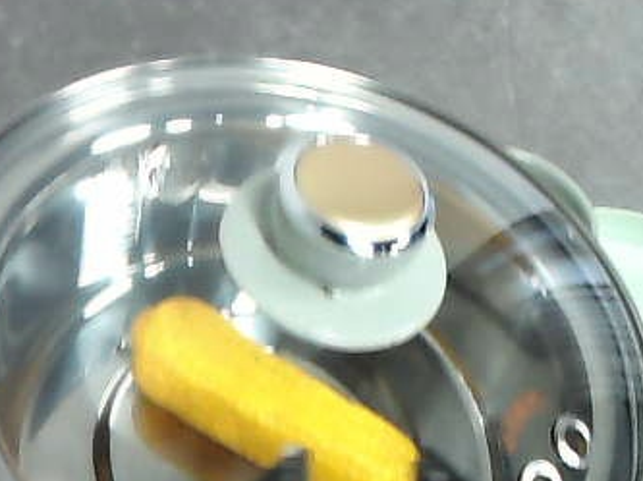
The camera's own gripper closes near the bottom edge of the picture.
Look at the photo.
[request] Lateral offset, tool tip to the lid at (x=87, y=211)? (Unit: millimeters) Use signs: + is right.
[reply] -100
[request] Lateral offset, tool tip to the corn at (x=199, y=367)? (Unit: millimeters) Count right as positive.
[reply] -58
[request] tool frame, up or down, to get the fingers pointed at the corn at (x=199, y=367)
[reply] down
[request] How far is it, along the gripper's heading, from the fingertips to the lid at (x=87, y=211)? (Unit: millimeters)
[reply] 196
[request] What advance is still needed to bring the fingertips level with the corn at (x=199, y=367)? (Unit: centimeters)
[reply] 17.2
